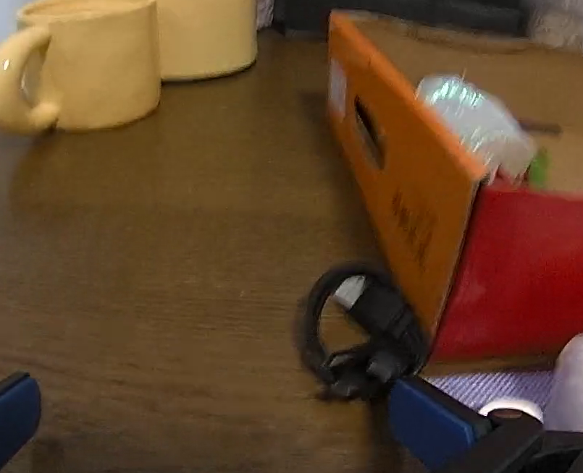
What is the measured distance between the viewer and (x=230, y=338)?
0.19 meters

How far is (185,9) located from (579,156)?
310 mm

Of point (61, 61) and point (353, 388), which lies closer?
point (353, 388)

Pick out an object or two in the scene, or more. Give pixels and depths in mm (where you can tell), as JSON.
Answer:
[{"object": "yellow mug", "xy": [86, 63], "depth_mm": 297}, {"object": "coiled black cord", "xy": [354, 334]}]

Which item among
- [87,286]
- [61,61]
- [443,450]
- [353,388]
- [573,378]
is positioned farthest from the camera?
[61,61]

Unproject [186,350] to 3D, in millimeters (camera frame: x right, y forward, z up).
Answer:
(-36, 180, -39)

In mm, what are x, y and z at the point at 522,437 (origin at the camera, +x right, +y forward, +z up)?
(43, 88, -36)

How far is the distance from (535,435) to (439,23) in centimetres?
52.5

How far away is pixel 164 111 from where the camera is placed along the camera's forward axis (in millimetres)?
350

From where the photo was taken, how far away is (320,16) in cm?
53.2

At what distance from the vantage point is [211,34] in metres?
0.39

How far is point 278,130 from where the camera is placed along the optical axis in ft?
1.10

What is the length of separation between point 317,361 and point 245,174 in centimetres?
13.8

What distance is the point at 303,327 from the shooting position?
183mm

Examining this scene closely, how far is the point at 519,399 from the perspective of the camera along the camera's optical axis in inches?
6.49

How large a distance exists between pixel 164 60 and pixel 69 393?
296 millimetres

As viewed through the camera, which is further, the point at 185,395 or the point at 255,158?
the point at 255,158

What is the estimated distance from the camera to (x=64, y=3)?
338mm
